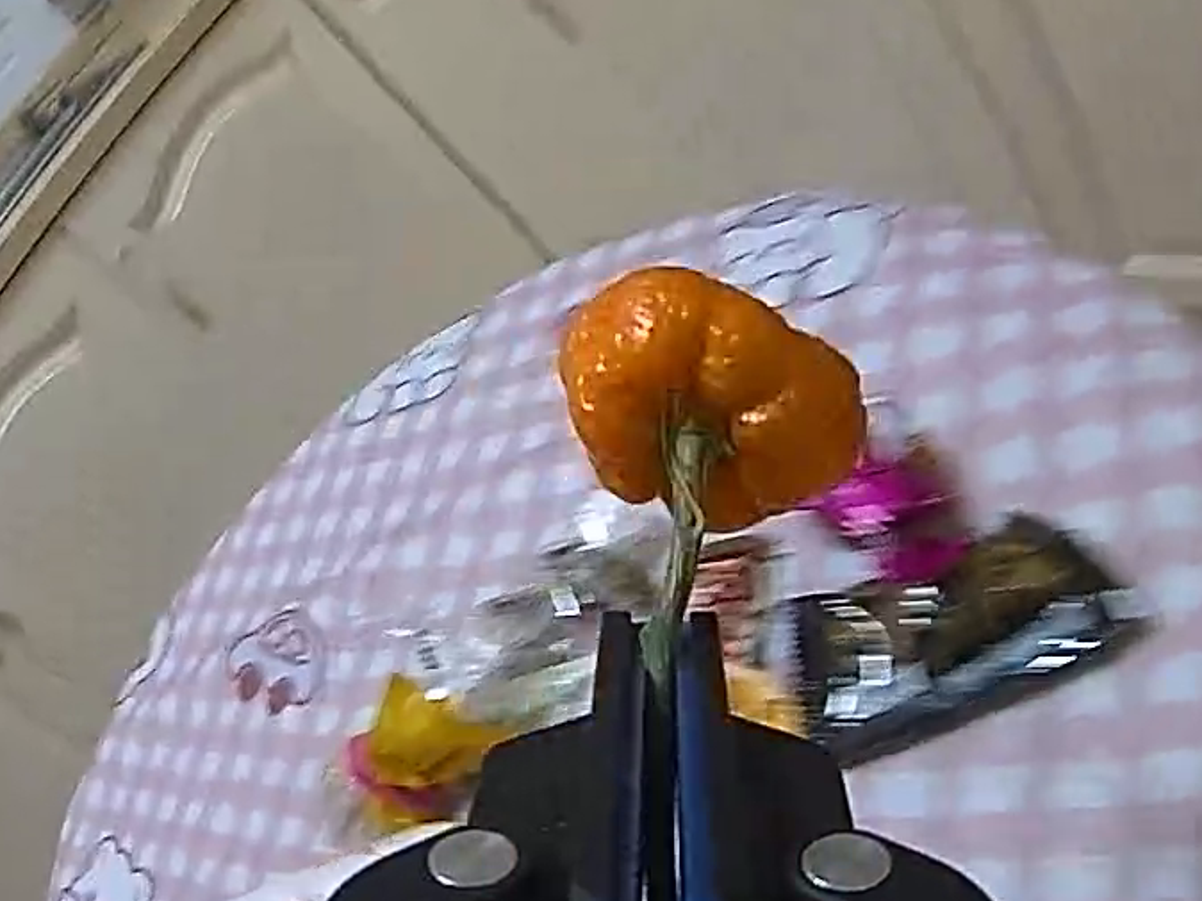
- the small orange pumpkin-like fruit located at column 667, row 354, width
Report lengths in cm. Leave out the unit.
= 2.6
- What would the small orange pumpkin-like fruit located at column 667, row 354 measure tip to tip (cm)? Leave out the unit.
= 3.8
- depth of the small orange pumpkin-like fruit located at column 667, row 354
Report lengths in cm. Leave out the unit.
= 12.5
